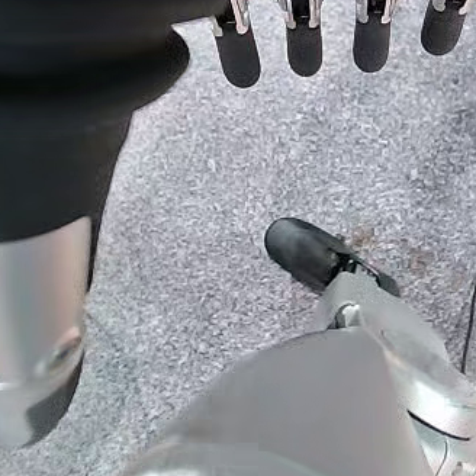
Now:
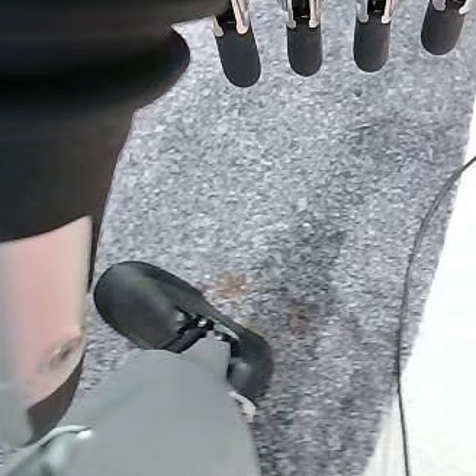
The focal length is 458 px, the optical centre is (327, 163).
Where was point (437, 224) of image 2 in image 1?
out of view
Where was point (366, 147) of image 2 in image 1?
[464, 126]
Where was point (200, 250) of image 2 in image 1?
[338, 210]
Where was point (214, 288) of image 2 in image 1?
[350, 238]
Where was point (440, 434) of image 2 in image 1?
out of view
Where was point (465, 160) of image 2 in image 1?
out of view
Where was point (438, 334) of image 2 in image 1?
out of view
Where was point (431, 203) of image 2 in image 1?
out of view
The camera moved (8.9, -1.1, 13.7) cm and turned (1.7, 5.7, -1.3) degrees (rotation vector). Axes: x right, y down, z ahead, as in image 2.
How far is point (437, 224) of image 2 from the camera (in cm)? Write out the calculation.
In image 1: out of view, so can't triangulate
Estimated depth ≈ 57.1 cm
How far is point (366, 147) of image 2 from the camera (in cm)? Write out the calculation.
In image 1: (464, 126)
Lens distortion: small
With the camera's turn undone = (464, 126) rotated by (-1.7, -5.7, 1.3) degrees = (416, 143)
Parallax in x = 416 − 366 = 50 px
Pixels from centre = 416 − 327 = 89 px
Depth = (focal length × move right − pixels from centre × move ahead) ÷ parallax = (458 × 8.9 − 89 × 13.7) ÷ 50 = (4076.2 − 1219.3) ÷ 50 = 2856.9 ÷ 50 = 57.1 cm
